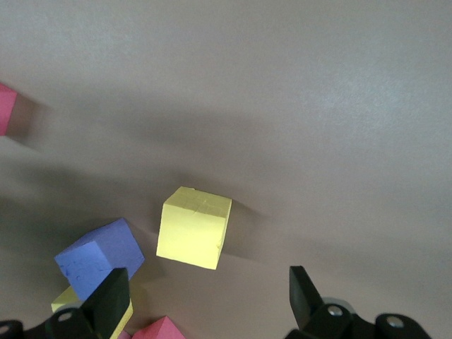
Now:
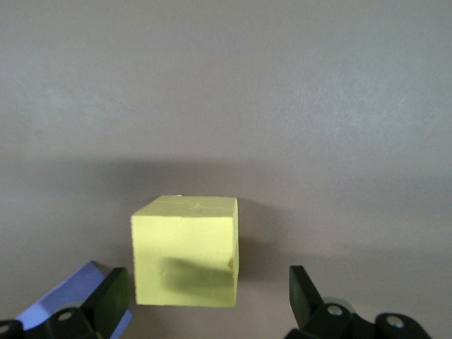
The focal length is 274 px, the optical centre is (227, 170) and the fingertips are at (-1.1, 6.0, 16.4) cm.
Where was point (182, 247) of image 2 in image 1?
[190, 229]
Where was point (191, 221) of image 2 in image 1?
[199, 214]
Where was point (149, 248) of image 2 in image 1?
[170, 225]
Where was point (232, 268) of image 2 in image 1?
[218, 247]
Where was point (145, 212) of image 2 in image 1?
[171, 201]
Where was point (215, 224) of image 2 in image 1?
[213, 220]
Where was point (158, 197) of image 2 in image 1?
[179, 187]
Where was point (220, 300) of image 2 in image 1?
[207, 264]
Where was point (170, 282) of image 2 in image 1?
[178, 247]
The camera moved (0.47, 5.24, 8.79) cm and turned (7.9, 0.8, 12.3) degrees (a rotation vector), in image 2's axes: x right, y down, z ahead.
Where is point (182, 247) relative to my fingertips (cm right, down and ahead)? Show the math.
In image 1: (190, 229)
Lens distortion: small
With the camera's turn undone = (190, 229) rotated by (-7.9, -0.8, -12.3) degrees = (203, 277)
Disparity in y = 277 − 247 = 30 px
Pixels from centre = 277 − 170 = 107 px
Depth = (focal length × move down − pixels from centre × move ahead) ÷ disparity = (274 × 5.24 − 107 × 8.79) ÷ 30 = (1435.76 − 940.53) ÷ 30 = 495.23 ÷ 30 = 16.5 cm
Right of the camera = (x − centre x) × depth ÷ focal length = (182 − 227) × 16.5 ÷ 274 = -2.7 cm
Down from the camera = (y − centre y) × depth ÷ focal length = (247 − 170) × 16.5 ÷ 274 = 4.6 cm
From the fingertips = (right, down, depth) − fingertips = (-2.7, 4.6, 16.5) − (-1.1, 6.0, 16.4) = (-1.6, -1.4, 0.1) cm
Between the fingers? maybe
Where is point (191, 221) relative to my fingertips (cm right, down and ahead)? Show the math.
In image 1: (199, 214)
Lens distortion: small
With the camera's turn undone = (199, 214) rotated by (-7.9, -0.8, -12.3) degrees = (209, 259)
Disparity in y = 259 − 221 = 38 px
Pixels from centre = 259 − 170 = 89 px
Depth = (focal length × move down − pixels from centre × move ahead) ÷ disparity = (274 × 5.24 − 89 × 8.79) ÷ 38 = (1435.76 − 782.31) ÷ 38 = 653.45 ÷ 38 = 17.2 cm
Right of the camera = (x − centre x) × depth ÷ focal length = (191 − 227) × 17.2 ÷ 274 = -2.3 cm
Down from the camera = (y − centre y) × depth ÷ focal length = (221 − 170) × 17.2 ÷ 274 = 3.2 cm
From the fingertips = (right, down, depth) − fingertips = (-2.3, 3.2, 17.2) − (-1.1, 6.0, 16.4) = (-1.2, -2.8, 0.8) cm
Between the fingers? no
